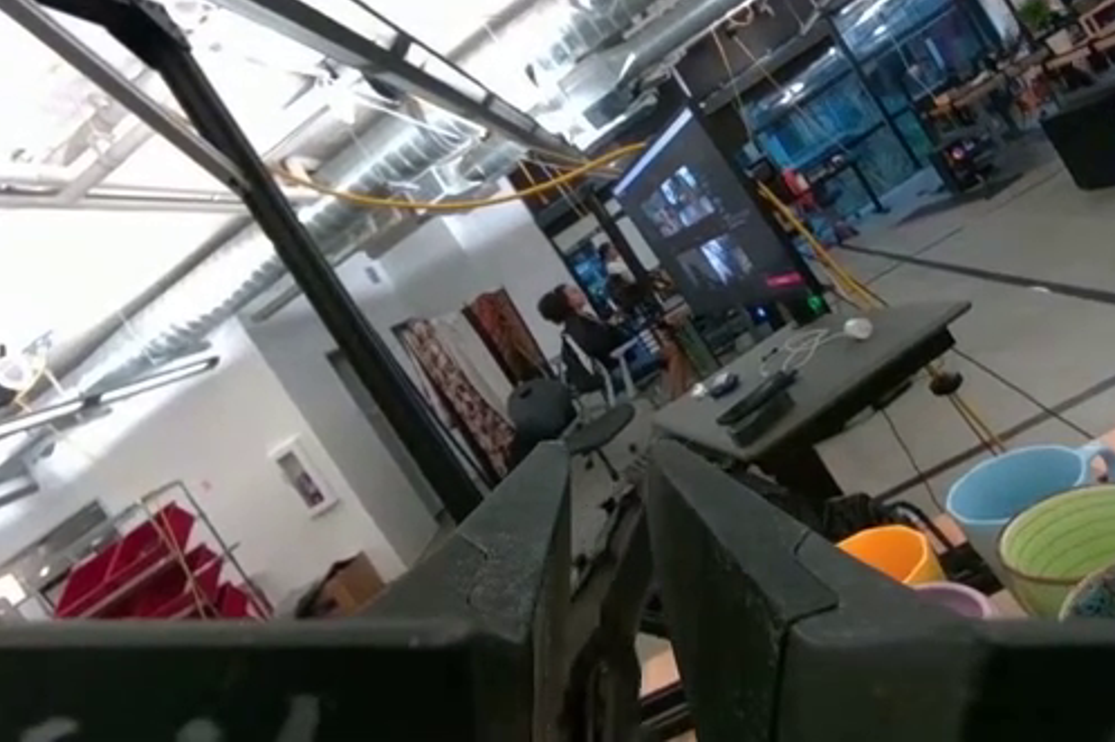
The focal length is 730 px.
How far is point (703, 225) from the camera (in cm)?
132.1
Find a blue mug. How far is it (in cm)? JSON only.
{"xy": [1037, 471], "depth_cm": 48.9}
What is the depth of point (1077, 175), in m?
4.383
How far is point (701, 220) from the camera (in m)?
1.318
